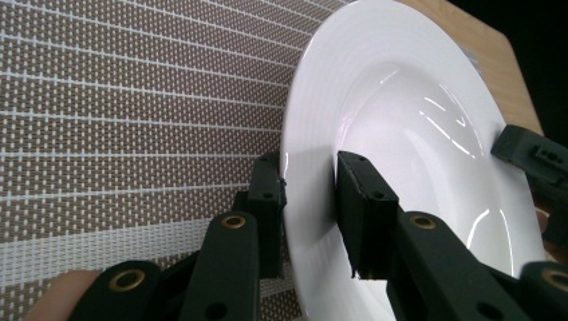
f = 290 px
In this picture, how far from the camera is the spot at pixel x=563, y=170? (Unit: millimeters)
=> That's 182 millimeters.
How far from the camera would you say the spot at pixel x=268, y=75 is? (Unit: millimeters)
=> It's about 148 millimeters away.
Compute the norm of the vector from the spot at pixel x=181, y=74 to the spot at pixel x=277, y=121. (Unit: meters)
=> About 0.049 meters, straight-line.
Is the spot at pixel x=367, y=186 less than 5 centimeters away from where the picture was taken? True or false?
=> False
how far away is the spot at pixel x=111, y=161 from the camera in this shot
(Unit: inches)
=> About 3.9 inches from the camera.
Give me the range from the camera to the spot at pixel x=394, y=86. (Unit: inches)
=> It's about 6.5 inches away.
